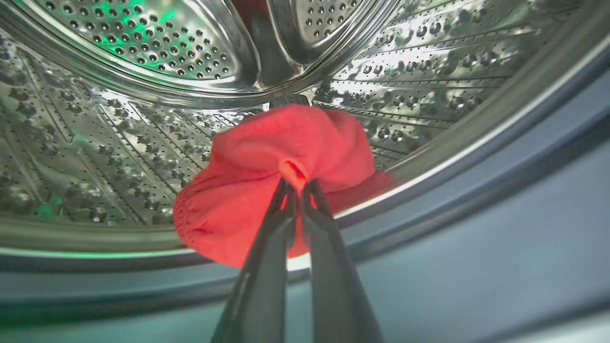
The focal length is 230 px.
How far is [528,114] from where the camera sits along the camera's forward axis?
12.9 centimetres

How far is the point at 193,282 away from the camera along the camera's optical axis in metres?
0.132

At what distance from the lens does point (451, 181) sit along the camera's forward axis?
14.6 centimetres

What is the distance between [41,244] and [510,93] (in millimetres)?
277

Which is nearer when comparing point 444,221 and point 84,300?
point 84,300

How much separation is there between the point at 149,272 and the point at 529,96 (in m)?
0.245

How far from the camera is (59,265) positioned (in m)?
0.107

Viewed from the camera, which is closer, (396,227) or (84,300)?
(84,300)

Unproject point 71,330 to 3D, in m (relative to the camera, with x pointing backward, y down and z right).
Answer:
(-0.094, 0.071, -0.099)

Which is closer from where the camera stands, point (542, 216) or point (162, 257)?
point (542, 216)

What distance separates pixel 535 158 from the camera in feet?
0.393

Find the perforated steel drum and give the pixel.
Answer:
(143, 53)

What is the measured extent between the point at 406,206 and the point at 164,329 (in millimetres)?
150

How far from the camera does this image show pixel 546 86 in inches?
5.04

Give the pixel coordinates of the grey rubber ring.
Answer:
(500, 215)

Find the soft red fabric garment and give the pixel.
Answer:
(286,143)

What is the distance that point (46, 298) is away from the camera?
3.76 inches

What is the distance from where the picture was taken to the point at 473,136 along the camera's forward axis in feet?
0.498

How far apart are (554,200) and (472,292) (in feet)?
0.200

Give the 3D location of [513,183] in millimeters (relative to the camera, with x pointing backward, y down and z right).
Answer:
(-124, 10, 115)
